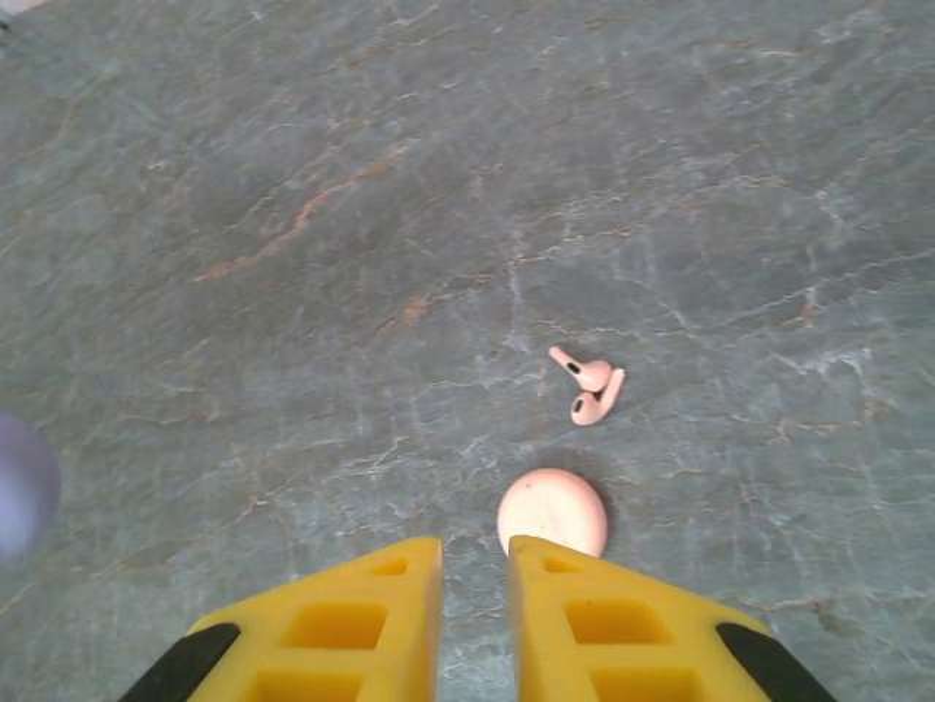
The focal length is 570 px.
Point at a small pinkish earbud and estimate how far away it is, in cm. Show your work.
Location: (592, 376)
Endpoints: (560, 364), (610, 380)
Size in the image = √((610 − 560)² + (380 − 364)²) = 52 px
Real size ≈ 2.4 cm
Distance from the camera = focal length × real size ÷ size in the image = 570 × 2.4 ÷ 52 = 26.3 cm
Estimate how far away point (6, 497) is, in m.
0.130
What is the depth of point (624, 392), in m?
0.267
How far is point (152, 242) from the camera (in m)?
0.435
